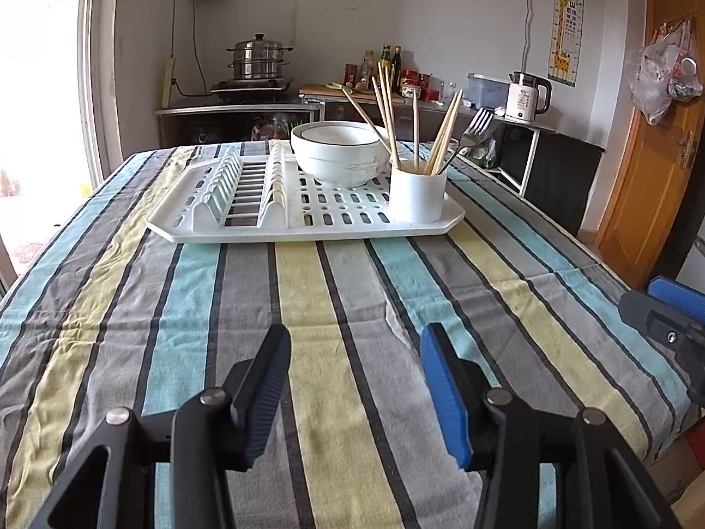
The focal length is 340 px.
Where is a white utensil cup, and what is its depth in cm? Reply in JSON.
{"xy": [414, 196], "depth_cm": 37.8}
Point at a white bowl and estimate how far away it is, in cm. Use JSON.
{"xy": [342, 154], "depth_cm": 42.2}
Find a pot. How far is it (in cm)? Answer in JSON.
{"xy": [257, 58], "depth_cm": 127.5}
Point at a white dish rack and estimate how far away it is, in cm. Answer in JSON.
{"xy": [229, 198], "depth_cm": 42.1}
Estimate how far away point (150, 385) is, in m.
0.184
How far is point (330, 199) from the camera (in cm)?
44.4
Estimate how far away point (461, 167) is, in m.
0.639
